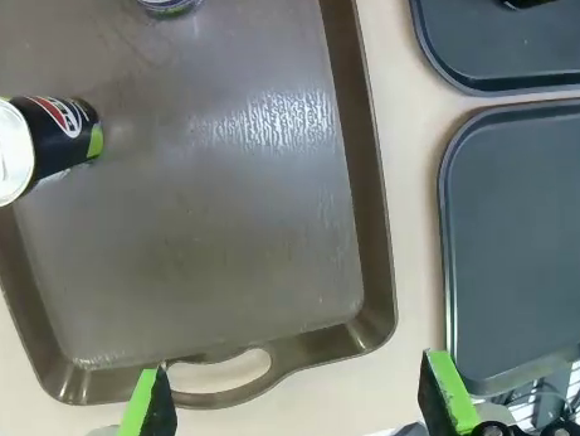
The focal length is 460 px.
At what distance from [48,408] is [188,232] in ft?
0.709

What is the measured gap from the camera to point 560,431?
8.7 cm

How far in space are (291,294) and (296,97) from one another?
0.145m

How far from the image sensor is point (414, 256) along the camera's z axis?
0.354m

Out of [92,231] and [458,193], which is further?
[458,193]

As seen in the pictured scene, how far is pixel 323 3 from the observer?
0.971 feet

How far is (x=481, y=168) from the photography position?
0.343 m

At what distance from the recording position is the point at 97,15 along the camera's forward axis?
0.906 feet

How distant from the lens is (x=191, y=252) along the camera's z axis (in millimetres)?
326

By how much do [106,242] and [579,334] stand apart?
1.521 feet

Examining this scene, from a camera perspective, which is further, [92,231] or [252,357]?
[252,357]

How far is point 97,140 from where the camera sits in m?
0.277

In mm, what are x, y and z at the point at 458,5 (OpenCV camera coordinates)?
(130, -164, 310)

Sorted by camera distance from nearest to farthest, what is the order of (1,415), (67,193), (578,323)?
(67,193) < (1,415) < (578,323)

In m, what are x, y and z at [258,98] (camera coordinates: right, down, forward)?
(-0.021, -0.082, 0.307)

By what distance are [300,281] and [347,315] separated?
50 mm

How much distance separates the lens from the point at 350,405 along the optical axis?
0.379 meters
